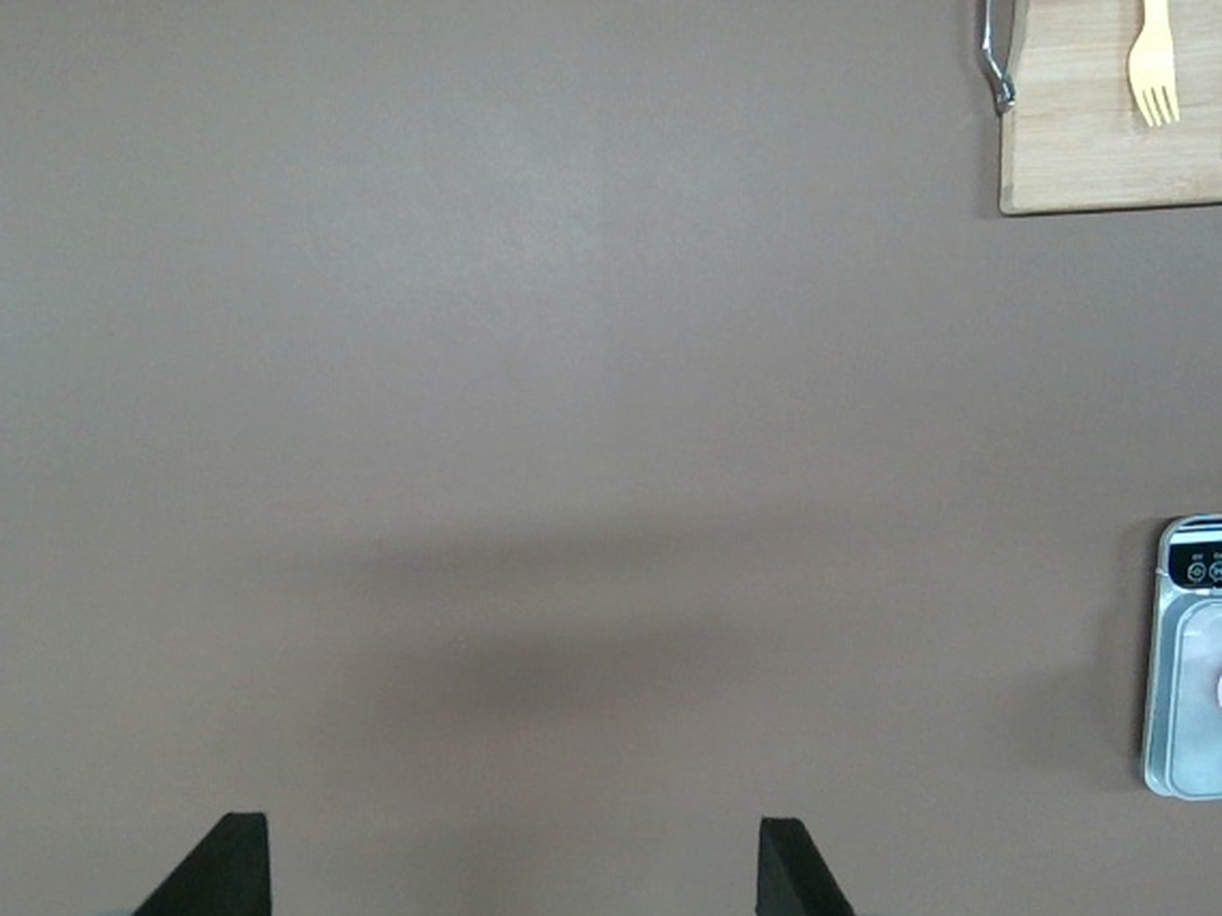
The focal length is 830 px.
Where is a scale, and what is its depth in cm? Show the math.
Pixel: (1205, 653)
Edges: (1194, 516), (1194, 799)
Size in pixels = 799 - 516 = 283 px
Real size ≈ 20.0 cm
Distance = focal length × real size / size in pixels = 830 × 20.0 / 283 = 58.7 cm
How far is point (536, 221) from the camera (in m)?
0.513
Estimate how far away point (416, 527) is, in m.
0.551
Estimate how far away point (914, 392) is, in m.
0.539
